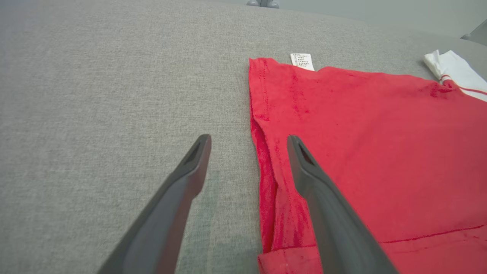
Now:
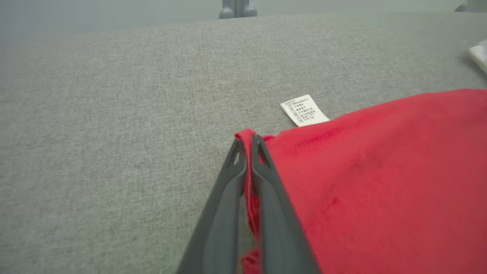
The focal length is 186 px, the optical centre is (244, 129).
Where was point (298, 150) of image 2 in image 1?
[289, 84]
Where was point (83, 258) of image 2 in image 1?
[163, 109]
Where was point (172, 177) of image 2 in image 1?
[214, 83]
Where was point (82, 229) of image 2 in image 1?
[163, 97]
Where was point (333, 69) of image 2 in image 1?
[324, 49]
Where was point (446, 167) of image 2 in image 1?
[378, 111]
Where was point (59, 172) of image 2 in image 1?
[147, 70]
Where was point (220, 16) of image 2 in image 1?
[247, 4]
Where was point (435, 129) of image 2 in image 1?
[379, 93]
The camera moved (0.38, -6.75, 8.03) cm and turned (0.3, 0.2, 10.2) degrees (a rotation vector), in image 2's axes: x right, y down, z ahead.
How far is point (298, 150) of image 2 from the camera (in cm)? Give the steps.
In image 1: (289, 84)
Lens distortion: small
Corrected for the turn = (289, 84) rotated by (-0.3, -0.2, -10.2) degrees = (280, 78)
Disparity in y = 78 - 150 = -72 px
Pixels from centre = 78 - 129 = -51 px
Depth = (focal length * move down - pixels from centre * move ahead) / disparity = (186 * (-6.75) - (-51) * 8.03) / (-72) = (-1255.5 - (-409.53)) / (-72) = -845.97 / (-72) = 11.7 cm
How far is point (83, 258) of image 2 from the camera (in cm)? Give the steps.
In image 1: (163, 109)
Lens distortion: too large to triangulate
Depth by eye ~ 8.5 cm
